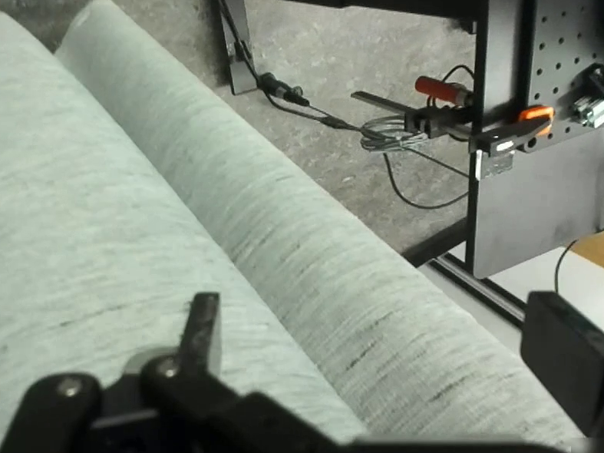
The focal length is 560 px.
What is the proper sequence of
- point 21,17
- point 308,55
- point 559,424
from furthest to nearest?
point 308,55 > point 21,17 > point 559,424

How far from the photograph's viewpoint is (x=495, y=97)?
0.578 metres

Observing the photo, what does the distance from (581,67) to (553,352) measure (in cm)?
52.9

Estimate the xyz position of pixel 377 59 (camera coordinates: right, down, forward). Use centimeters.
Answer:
(21.2, -47.3, 162.7)

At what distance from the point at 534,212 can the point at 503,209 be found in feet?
0.173

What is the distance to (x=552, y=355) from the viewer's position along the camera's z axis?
14.8 cm

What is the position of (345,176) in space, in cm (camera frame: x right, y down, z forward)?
(13.0, -15.0, 172.9)

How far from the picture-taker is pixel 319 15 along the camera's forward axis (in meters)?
1.489

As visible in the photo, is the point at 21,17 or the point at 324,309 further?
the point at 21,17

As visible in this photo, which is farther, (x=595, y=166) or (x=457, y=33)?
(x=457, y=33)

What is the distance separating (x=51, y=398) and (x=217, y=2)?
136.7 cm

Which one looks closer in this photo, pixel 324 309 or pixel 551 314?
pixel 551 314

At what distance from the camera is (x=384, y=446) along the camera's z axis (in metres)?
0.094

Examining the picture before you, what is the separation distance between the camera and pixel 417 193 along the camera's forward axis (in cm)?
188.3

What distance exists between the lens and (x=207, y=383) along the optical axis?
0.109 metres

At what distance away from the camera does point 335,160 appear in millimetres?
1688

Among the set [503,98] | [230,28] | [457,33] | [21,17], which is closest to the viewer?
[503,98]

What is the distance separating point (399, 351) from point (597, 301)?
1393 millimetres

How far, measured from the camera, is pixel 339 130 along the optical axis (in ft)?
5.409

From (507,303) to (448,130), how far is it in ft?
3.643

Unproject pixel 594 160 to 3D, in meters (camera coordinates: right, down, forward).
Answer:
(0.340, -0.076, 0.688)

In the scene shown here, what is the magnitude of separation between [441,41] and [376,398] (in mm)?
1636

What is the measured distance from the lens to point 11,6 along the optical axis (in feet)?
3.775
